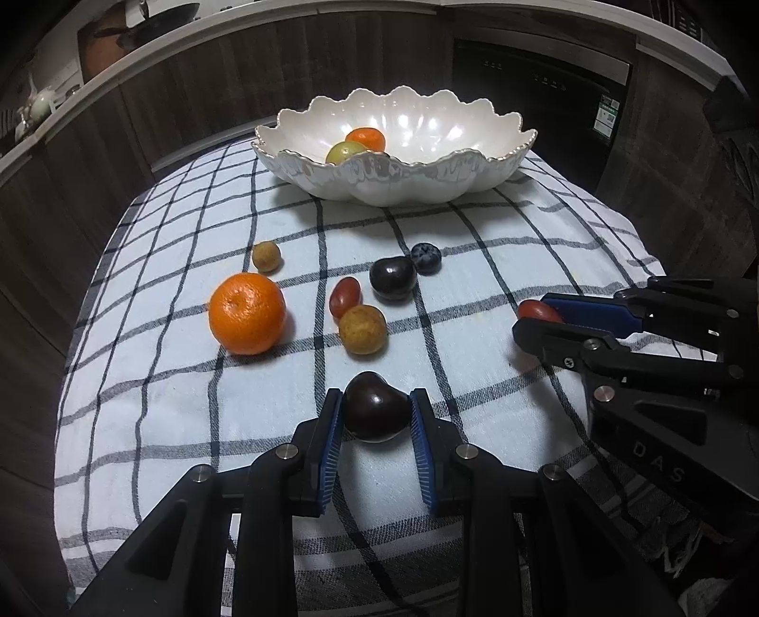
the dark cherry range from camera	10 centimetres
the dark cherry width (real)	3 centimetres
the white bowl at (456,171) to the dark cherry at (376,412) straight line	16 centimetres
